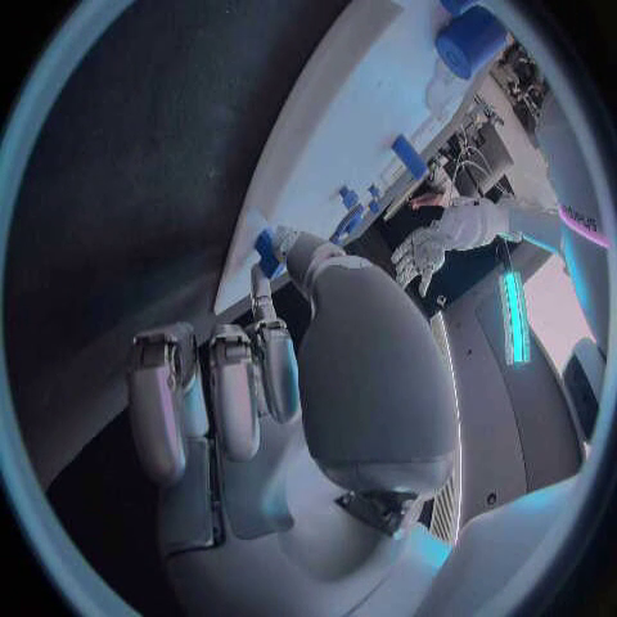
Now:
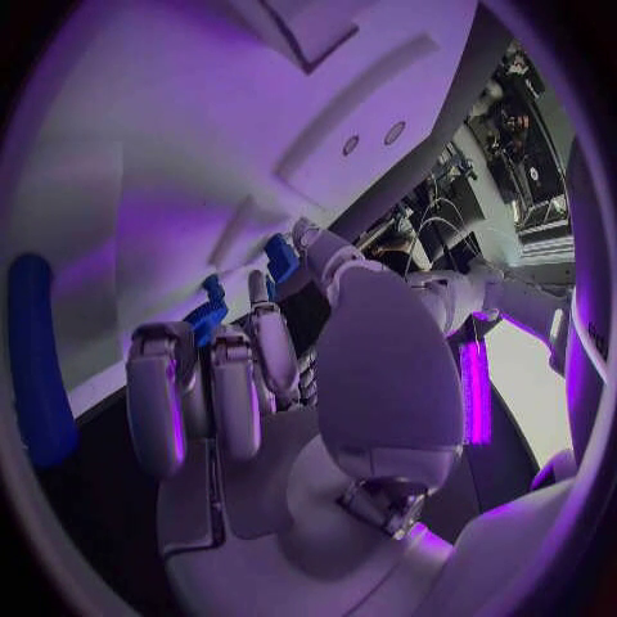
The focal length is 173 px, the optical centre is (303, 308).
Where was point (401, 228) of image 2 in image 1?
[437, 178]
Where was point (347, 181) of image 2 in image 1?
[423, 143]
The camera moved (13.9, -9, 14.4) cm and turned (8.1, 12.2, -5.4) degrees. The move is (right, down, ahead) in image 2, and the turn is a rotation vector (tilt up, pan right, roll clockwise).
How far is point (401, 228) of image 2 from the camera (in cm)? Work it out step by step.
In image 1: (437, 178)
Lens distortion: too large to triangulate
Estimated depth ≈ 129.2 cm
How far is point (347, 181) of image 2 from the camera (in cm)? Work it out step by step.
In image 1: (423, 143)
Lens distortion: too large to triangulate
Estimated depth ≈ 13.3 cm
